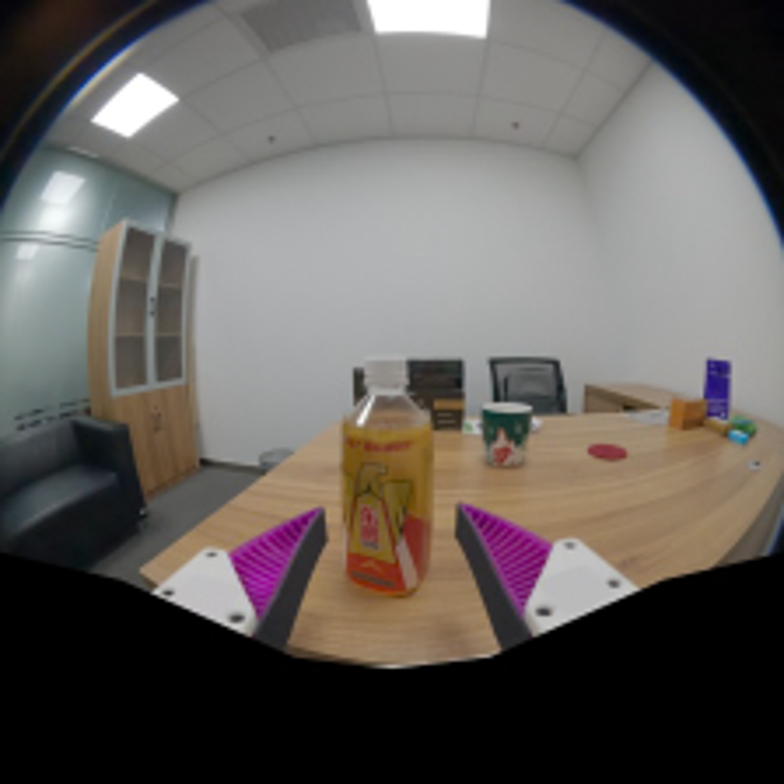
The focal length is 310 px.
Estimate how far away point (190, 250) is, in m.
1.716
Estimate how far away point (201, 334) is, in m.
1.942
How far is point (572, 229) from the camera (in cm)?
164.7
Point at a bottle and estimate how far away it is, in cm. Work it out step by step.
Position in the image: (386, 498)
Endpoints: (344, 479), (432, 479)
Apparent size = 432 − 344 = 88 px
True size ≈ 5.9 cm
Distance = focal length × true size / apparent size = 310 × 5.9 / 88 = 20.8 cm
